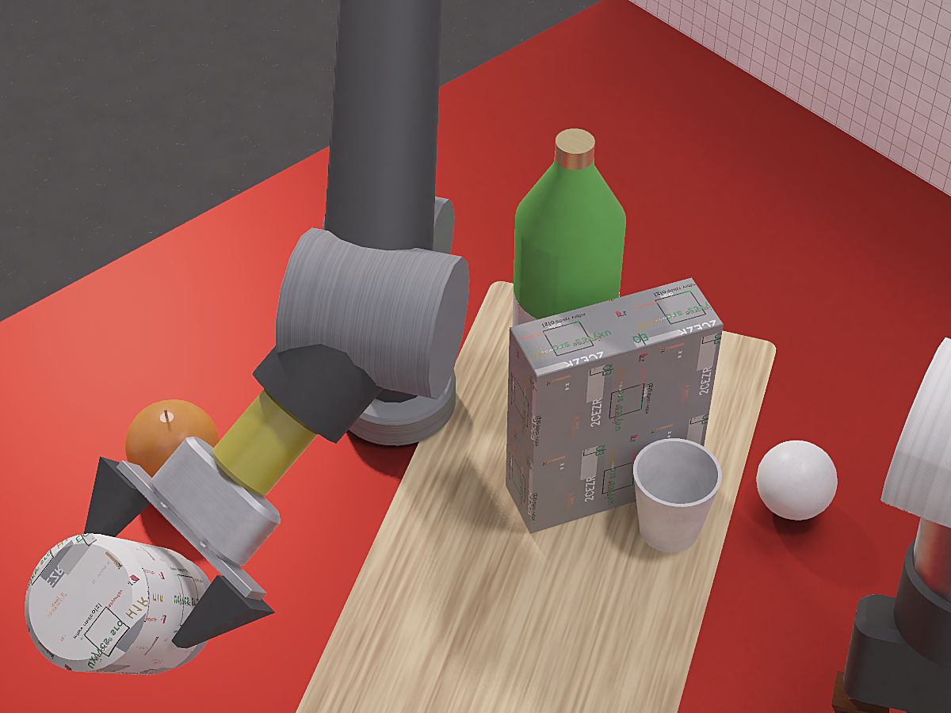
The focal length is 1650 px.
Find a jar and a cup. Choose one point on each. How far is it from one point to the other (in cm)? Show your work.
Jar: pixel (112, 605), depth ≈ 88.3 cm
Cup: pixel (676, 483), depth ≈ 138.2 cm
Difference across the image ≈ 36.4 cm
Depth difference = 138.2 - 88.3 = 49.9 cm
Straight-line distance = √(difference across the image² + depth difference²) = √(36.4² + 49.9²) = 61.8 cm
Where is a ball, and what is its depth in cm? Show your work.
Pixel: (796, 480)
Edges: (758, 472), (836, 488)
Span in pixels = √((836 - 758)² + (488 - 472)²) = 80 px
Physical span ≈ 6.5 cm
Depth = focal length × physical span / span in pixels = 1650 × 6.5 / 80 = 134.1 cm
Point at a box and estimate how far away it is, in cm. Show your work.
Pixel: (605, 398)
Edges: (507, 433), (714, 377)
Span in pixels = √((714 - 507)² + (433 - 377)²) = 214 px
Physical span ≈ 17.4 cm
Depth = focal length × physical span / span in pixels = 1650 × 17.4 / 214 = 134.2 cm
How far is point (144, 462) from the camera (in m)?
1.368
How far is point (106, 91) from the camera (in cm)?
302.4
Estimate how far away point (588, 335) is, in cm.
126.8
